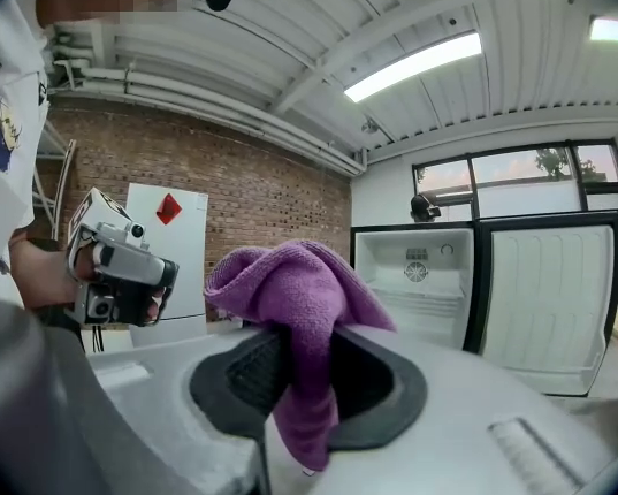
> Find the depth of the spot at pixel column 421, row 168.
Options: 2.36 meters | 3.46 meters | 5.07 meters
2.36 meters
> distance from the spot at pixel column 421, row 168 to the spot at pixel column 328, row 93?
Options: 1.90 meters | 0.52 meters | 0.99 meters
1.90 meters
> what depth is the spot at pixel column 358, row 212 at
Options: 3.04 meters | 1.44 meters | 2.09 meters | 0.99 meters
3.04 meters
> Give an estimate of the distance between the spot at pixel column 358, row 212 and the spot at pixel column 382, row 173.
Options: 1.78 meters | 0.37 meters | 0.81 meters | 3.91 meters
0.81 meters
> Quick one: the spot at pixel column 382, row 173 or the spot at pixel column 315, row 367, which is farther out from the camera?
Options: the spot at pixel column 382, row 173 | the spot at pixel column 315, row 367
the spot at pixel column 382, row 173
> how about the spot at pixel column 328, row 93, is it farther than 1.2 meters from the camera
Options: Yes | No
Yes
